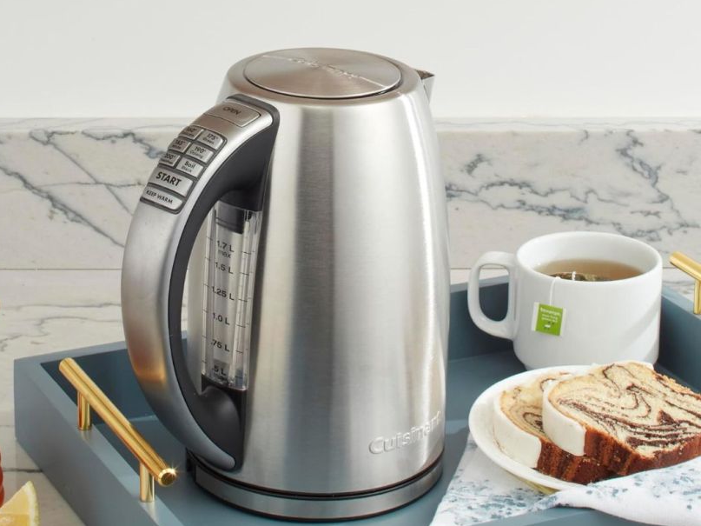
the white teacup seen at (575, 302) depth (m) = 1.26
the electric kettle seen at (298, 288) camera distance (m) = 1.05
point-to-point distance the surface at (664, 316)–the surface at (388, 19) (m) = 0.34
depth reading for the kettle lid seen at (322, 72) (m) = 1.07
